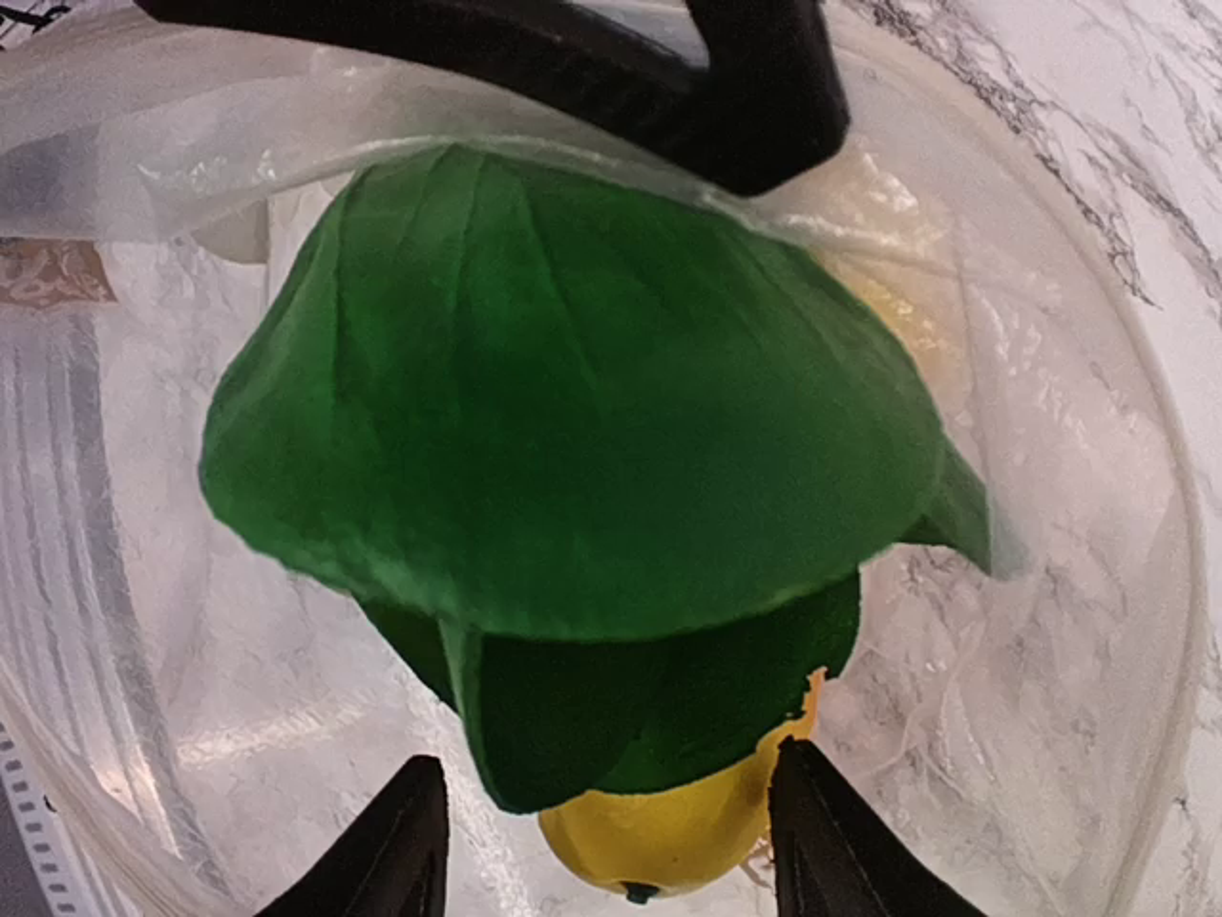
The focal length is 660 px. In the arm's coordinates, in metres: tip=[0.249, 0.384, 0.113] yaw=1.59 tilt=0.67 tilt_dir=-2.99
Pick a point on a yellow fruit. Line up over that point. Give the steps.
Yellow fruit: pixel (669, 841)
Spot straight below the gripper: (602, 787)
Offset right in the image: about 0.010 m
Offset up in the image: about -0.010 m
Image right, in the arm's axes = (cos(yaw), sin(yaw)) = (cos(1.59), sin(1.59)) = (-0.019, 1.000)
Image up, in the arm's axes = (-sin(yaw), cos(yaw)) = (-1.000, -0.019)
Move = offset right * image right + offset up * image up = 0.010 * (-0.019, 1.000) + (-0.010) * (-1.000, -0.019) = (0.010, 0.010) m
Target = tip + move = (0.249, 0.384) + (0.010, 0.010) = (0.259, 0.394) m
Length of the move = sqrt(0.010^2 + 0.010^2) = 0.014 m
Lined up already (within 0.02 m)? 0.014 < 0.02, so yes
